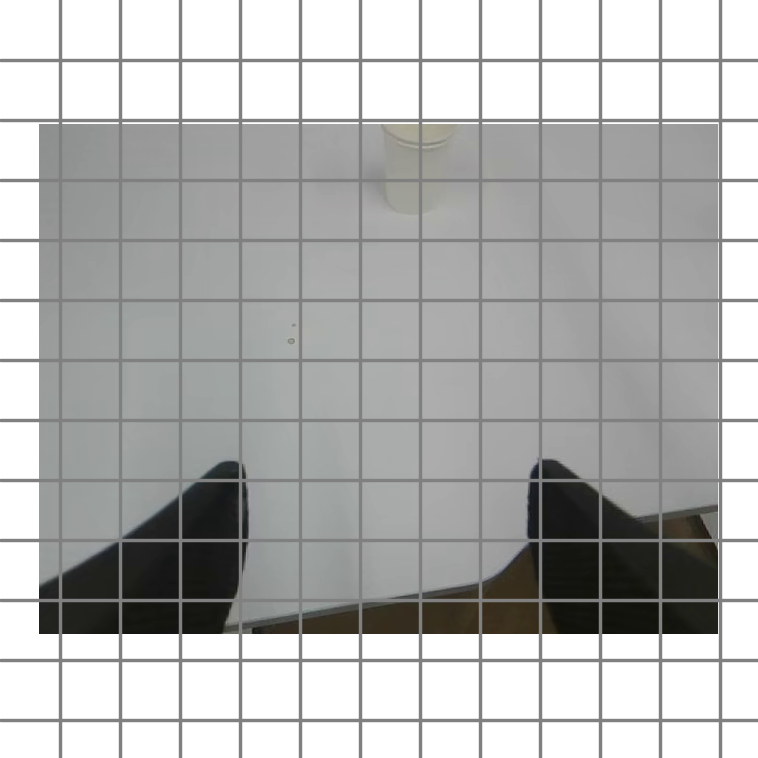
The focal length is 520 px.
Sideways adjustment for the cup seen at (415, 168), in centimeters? right by 2.9
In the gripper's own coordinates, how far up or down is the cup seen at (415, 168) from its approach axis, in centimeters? up by 6.5
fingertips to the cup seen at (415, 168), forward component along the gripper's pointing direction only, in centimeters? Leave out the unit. 42.8
